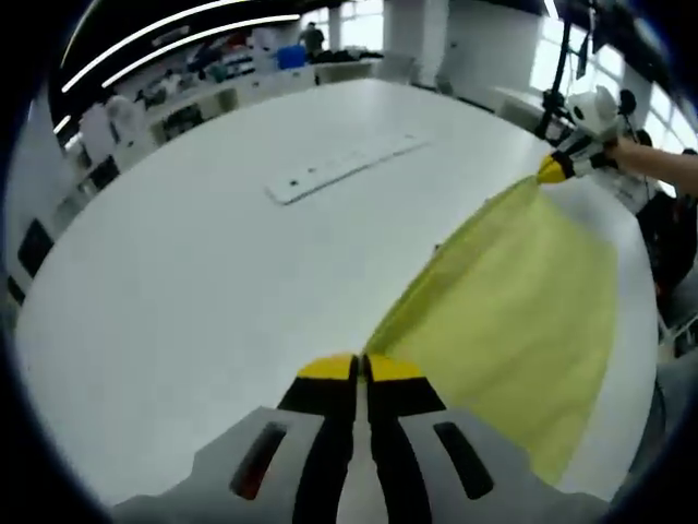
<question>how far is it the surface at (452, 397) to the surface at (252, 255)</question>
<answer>~19.8 centimeters.</answer>
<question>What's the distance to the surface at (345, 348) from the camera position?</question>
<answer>~14.9 centimeters.</answer>
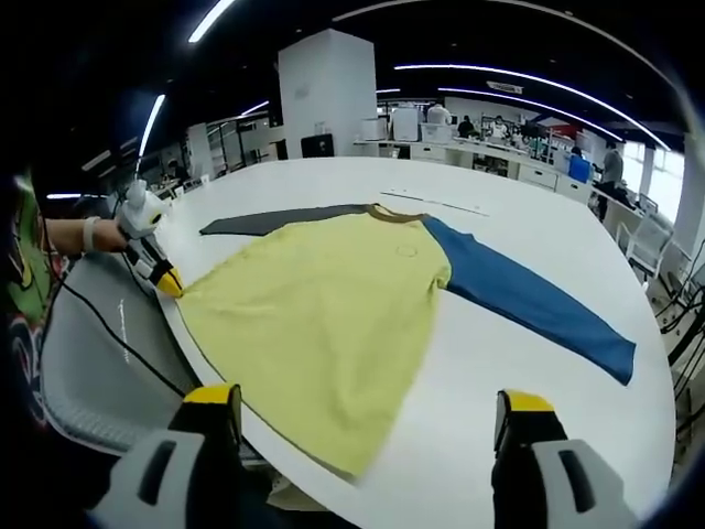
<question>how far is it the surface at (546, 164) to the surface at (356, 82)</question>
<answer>~269.6 centimeters.</answer>
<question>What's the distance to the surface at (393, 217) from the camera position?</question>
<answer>~43.7 centimeters.</answer>
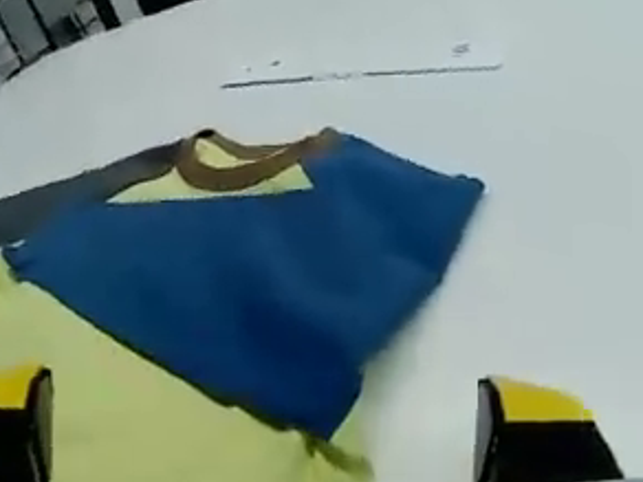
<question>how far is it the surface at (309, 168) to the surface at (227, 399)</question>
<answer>~15.9 centimeters.</answer>
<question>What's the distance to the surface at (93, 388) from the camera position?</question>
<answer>~20.4 centimeters.</answer>
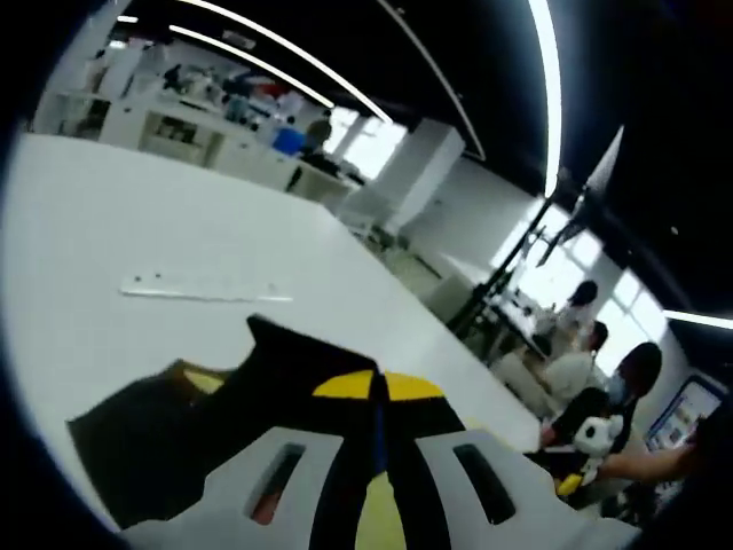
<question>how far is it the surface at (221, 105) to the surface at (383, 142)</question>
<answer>~365.6 centimeters.</answer>
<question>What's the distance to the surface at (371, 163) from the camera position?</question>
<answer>~474.2 centimeters.</answer>
